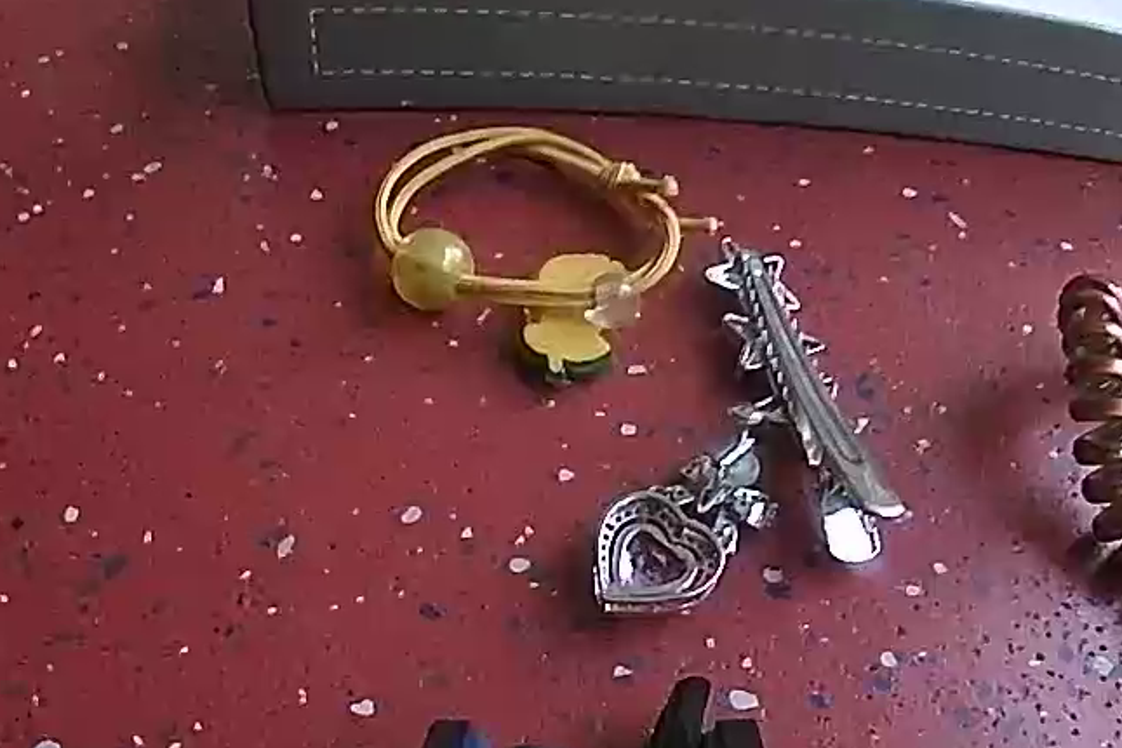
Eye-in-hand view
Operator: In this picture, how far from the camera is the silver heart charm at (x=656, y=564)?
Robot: 14.9 cm
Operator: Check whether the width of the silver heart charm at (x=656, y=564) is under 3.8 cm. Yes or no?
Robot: yes
